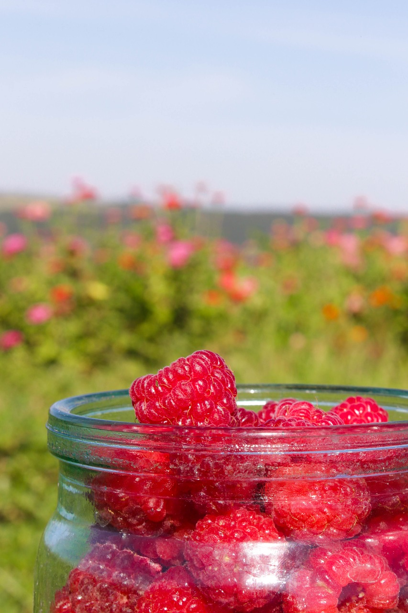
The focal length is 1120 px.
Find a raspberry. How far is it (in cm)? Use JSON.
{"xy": [188, 393], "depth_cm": 23.9}
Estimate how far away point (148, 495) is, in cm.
23.2
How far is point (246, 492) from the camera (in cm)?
22.9
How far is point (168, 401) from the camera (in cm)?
23.9
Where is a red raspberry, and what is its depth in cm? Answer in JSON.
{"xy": [316, 503], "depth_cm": 22.8}
